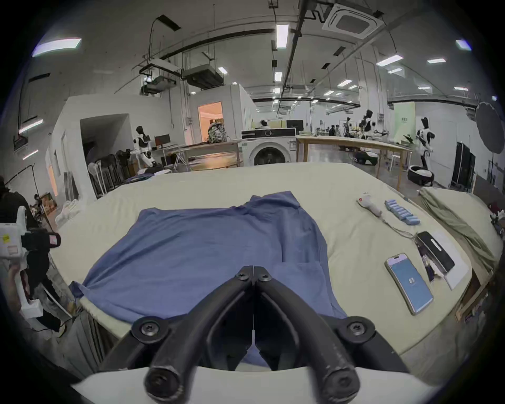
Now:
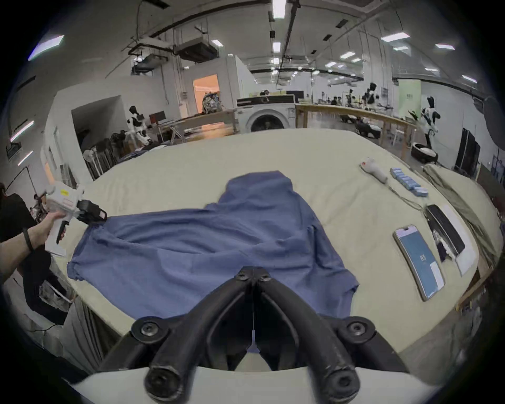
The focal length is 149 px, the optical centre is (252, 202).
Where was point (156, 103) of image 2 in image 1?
[162, 126]
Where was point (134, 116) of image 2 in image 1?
[140, 136]
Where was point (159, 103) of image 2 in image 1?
[165, 126]
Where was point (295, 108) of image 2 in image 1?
[296, 141]
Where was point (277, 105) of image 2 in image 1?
[279, 138]
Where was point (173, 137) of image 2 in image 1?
[176, 162]
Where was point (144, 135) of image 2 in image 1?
[148, 156]
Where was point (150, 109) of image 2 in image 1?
[155, 131]
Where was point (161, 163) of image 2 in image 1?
[169, 190]
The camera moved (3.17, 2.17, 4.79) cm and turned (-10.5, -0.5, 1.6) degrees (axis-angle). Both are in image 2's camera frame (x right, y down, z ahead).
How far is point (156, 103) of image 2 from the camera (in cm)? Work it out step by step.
Match in image 1: (162, 126)
Lens distortion: too large to triangulate
Depth by eye ~ 429.5 cm
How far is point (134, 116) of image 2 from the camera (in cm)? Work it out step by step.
Match in image 1: (140, 136)
Lens distortion: too large to triangulate
Depth by eye ~ 260.1 cm
